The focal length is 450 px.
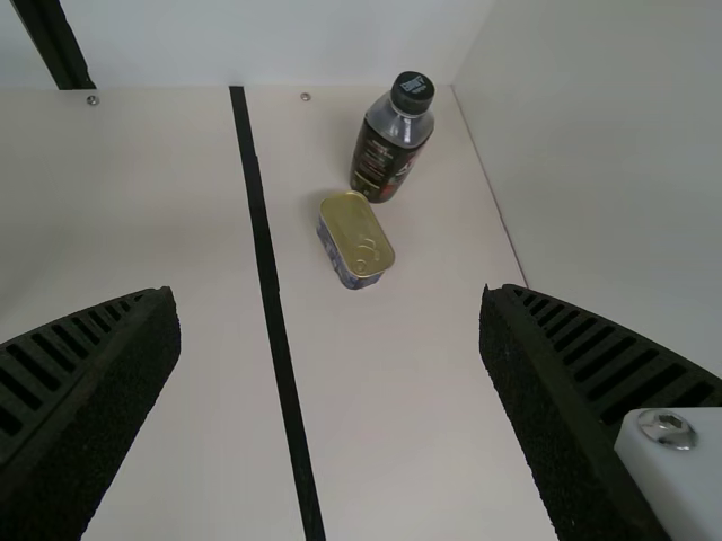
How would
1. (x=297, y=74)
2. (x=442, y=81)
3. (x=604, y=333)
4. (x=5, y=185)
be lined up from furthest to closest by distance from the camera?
(x=442, y=81)
(x=297, y=74)
(x=5, y=185)
(x=604, y=333)

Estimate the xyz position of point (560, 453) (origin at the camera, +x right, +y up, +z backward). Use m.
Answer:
(0.032, -0.030, -0.071)

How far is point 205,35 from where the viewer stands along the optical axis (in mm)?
502

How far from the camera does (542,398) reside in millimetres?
78

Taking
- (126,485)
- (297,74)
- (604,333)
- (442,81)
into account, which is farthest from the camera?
(442,81)

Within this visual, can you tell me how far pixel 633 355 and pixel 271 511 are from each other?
394 millimetres

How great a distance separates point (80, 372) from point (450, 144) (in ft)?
1.97

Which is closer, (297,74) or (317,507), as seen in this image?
(317,507)

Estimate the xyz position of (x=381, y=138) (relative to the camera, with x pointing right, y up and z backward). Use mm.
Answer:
(20, 133, -445)

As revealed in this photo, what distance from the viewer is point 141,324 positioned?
95mm

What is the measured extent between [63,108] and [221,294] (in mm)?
296

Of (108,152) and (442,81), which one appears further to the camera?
(442,81)

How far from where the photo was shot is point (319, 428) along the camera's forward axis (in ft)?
1.41

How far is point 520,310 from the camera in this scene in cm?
10.0

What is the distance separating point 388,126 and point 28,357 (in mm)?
401

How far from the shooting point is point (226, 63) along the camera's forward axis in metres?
0.54

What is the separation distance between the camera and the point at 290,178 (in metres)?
0.54

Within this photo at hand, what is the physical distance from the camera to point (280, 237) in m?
0.50

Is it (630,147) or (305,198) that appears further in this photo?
(305,198)

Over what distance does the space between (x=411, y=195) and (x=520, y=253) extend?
0.16 m

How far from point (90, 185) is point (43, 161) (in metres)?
0.06

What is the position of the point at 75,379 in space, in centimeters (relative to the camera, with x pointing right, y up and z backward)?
(-5.0, -1.9, -7.7)

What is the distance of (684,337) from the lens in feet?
1.22
